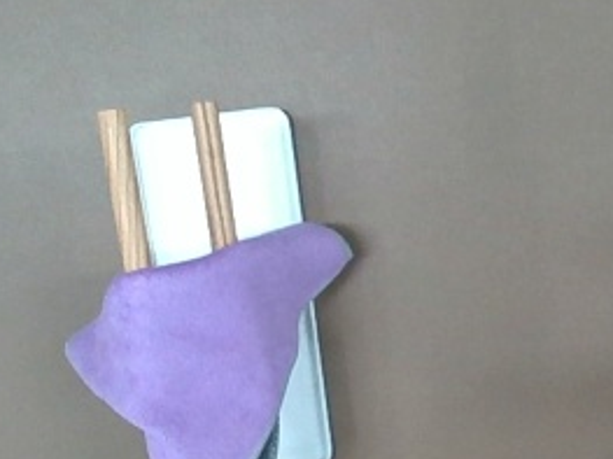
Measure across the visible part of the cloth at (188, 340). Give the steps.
Actual span: about 11.1 cm
Edges: (112, 285), (278, 406)
Span in the image = sqrt((278 - 112)^2 + (406 - 285)^2) = 205 px
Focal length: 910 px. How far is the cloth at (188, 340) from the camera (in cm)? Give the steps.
Distance from the camera = focal length * actual span / span in the image = 910 * 11.1 / 205 = 49.3 cm
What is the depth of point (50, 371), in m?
0.625
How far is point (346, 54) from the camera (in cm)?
56.7
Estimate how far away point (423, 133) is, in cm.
57.5
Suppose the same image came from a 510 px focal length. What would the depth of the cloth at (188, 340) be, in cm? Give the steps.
Distance from the camera = focal length * actual span / span in the image = 510 * 11.1 / 205 = 27.6 cm
